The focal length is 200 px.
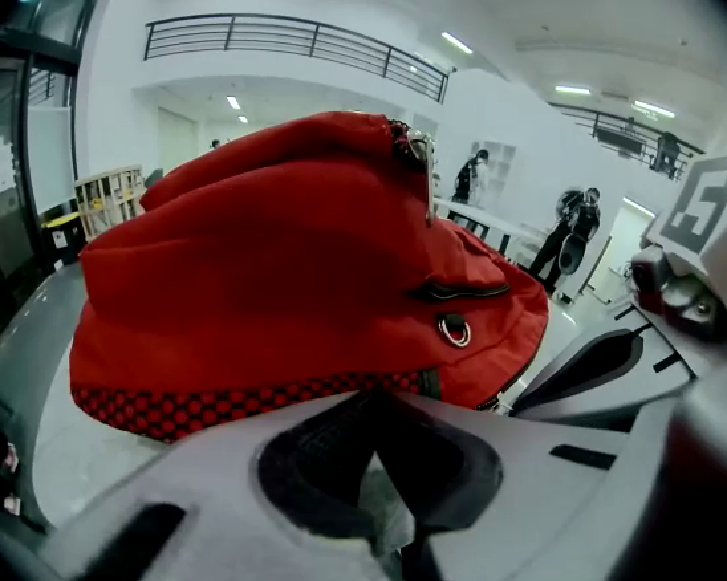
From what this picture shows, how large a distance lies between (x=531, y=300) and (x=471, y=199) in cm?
374.9

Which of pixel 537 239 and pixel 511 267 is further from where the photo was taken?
pixel 537 239

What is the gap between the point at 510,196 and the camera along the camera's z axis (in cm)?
264.4

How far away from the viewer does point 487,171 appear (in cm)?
287.3

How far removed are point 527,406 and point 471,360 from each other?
0.07 meters

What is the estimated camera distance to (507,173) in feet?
8.48

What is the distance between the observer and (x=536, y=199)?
2.35 m

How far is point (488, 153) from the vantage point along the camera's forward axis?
277.4 cm

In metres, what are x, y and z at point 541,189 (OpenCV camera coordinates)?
(2.710, -1.575, 2.246)

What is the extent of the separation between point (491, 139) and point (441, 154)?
129.4 centimetres

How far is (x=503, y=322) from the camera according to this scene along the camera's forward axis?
16.8 cm

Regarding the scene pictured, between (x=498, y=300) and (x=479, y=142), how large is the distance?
4.34 metres

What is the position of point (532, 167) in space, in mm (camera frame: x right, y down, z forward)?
(2614, -1938, 2259)

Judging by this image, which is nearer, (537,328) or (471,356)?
(471,356)

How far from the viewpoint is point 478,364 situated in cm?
13.0

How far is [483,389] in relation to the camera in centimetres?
12.4

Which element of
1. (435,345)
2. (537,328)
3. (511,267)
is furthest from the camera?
(511,267)

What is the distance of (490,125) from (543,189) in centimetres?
156.8

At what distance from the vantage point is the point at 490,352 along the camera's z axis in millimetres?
142

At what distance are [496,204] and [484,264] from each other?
3.68m

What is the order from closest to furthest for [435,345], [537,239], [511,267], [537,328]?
[435,345], [537,328], [511,267], [537,239]

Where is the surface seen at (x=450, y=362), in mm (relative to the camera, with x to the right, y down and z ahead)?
(59, 50, 126)

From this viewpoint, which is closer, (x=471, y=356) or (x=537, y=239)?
(x=471, y=356)
